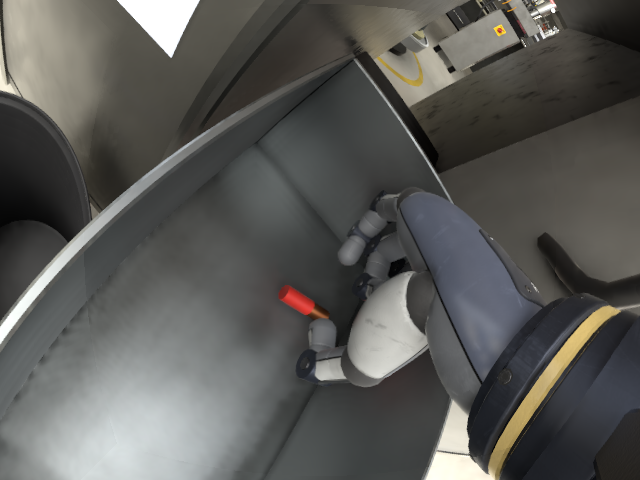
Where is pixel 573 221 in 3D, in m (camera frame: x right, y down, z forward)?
(0.199, -0.015, 0.177)

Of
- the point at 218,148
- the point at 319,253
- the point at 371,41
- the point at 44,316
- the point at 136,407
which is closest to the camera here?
the point at 44,316

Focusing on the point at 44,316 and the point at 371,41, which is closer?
the point at 44,316

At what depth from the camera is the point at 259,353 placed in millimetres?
186

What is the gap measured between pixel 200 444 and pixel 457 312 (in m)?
0.164

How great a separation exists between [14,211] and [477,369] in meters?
0.498

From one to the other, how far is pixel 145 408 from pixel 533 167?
0.390 metres

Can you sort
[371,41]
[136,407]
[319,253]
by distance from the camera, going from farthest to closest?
[371,41] > [319,253] > [136,407]

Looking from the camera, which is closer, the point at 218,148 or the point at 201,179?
the point at 218,148

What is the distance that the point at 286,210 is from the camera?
231mm

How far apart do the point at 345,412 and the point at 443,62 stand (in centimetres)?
279.1

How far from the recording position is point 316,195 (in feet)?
0.781

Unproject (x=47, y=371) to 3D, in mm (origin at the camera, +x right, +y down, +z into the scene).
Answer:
(-140, 68, 98)

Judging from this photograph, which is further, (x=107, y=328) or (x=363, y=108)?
(x=363, y=108)

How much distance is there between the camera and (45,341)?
0.263ft

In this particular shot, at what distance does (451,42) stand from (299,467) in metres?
2.738

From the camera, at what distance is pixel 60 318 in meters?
0.081

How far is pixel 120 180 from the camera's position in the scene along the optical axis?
0.217m

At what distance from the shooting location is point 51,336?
8.7cm

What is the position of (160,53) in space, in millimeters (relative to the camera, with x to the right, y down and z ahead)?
(-75, -88, 108)

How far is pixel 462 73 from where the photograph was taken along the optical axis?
2660mm

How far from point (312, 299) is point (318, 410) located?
8.4 cm

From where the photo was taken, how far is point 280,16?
90 millimetres
